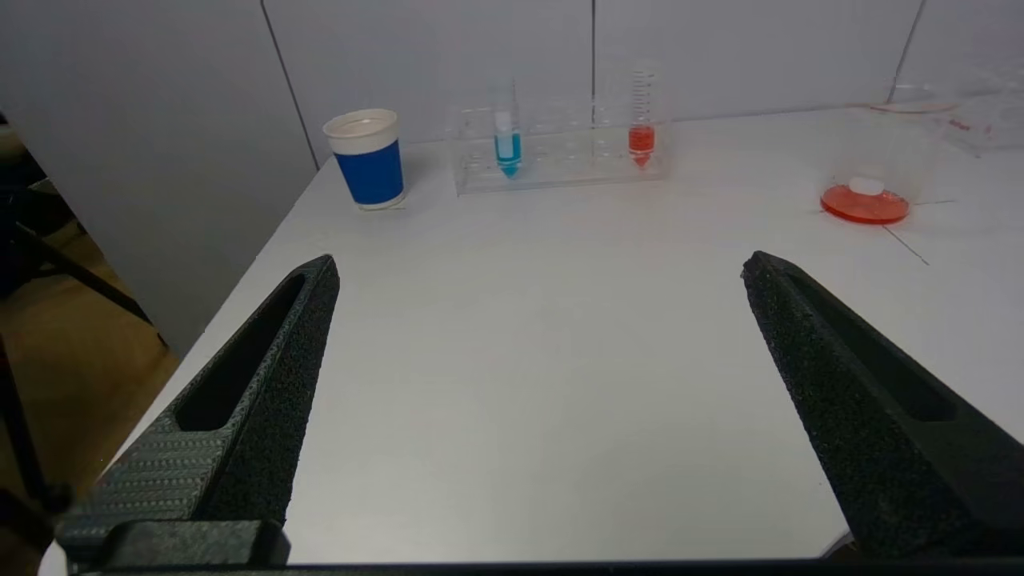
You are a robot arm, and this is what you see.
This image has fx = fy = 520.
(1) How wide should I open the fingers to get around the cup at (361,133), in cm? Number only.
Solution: 6.4
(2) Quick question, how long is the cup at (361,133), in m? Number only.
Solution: 0.112
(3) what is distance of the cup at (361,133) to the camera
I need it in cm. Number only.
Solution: 56.4
